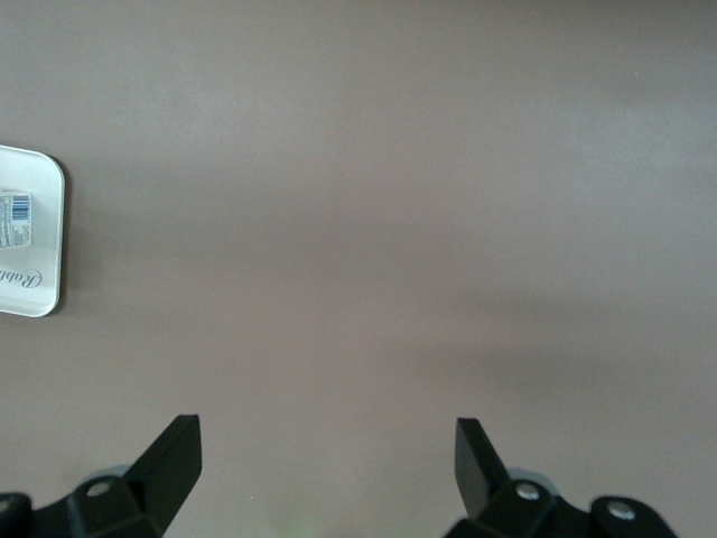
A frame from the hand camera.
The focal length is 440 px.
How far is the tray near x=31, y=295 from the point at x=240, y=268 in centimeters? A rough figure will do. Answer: 29
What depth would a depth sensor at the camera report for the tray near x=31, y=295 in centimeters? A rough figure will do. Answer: 58
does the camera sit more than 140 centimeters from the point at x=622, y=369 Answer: no
